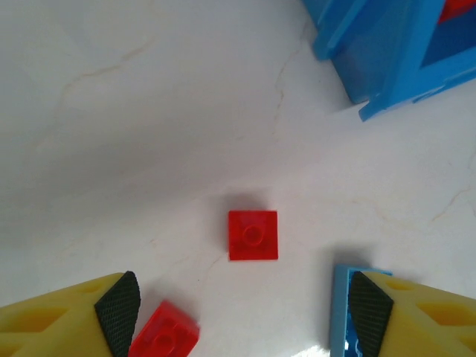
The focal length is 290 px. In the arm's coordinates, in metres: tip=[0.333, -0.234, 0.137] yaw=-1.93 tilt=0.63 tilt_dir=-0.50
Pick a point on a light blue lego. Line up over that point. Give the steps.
Light blue lego: at (344, 341)
Spot straight below the gripper: (228, 259)
Gap right in the picture: about 0.075 m
Gap up in the picture: about -0.054 m
Picture right, in the arm's axes = (cos(yaw), sin(yaw)) = (cos(-1.93), sin(-1.93)) = (-0.352, -0.936)
Picture up, in the arm's axes = (-sin(yaw), cos(yaw)) = (0.936, -0.352)
Move = gap right * picture right + gap up * picture up = 0.075 * (-0.352, -0.936) + (-0.054) * (0.936, -0.352) = (-0.077, -0.051) m
New position = tip + move = (0.333, -0.234) + (-0.077, -0.051) = (0.256, -0.285) m
Length of the move = sqrt((-0.077)^2 + (-0.051)^2) = 0.092 m
Lined up to begin with (within 0.02 m)? 0.092 >= 0.02, so no
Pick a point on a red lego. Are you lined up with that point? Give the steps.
Red lego: at (251, 228)
Spot straight below the gripper: (228, 259)
Gap right in the picture: about 0.015 m
Gap up in the picture: about 0.020 m
Picture right, in the arm's axes = (cos(yaw), sin(yaw)) = (cos(-1.93), sin(-1.93)) = (-0.352, -0.936)
Picture up, in the arm's axes = (-sin(yaw), cos(yaw)) = (0.936, -0.352)
Move = gap right * picture right + gap up * picture up = 0.015 * (-0.352, -0.936) + 0.020 * (0.936, -0.352) = (0.013, -0.021) m
New position = tip + move = (0.333, -0.234) + (0.013, -0.021) = (0.346, -0.255) m
Length of the move = sqrt(0.013^2 + (-0.021)^2) = 0.025 m
Lined up (within 0.02 m)? 0.025 >= 0.02, so no
